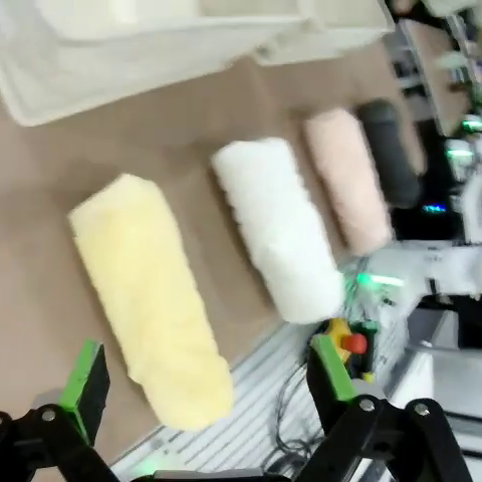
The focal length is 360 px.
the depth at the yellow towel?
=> ~28 cm
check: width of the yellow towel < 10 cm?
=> yes
